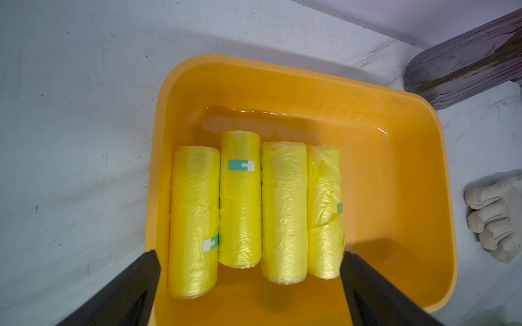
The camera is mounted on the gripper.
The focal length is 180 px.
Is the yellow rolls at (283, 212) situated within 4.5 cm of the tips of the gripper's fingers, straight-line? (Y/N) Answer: N.
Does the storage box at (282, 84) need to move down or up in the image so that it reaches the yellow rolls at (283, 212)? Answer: Down.
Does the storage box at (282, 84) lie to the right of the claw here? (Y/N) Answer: Y.
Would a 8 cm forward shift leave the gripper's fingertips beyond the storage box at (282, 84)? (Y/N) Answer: N.
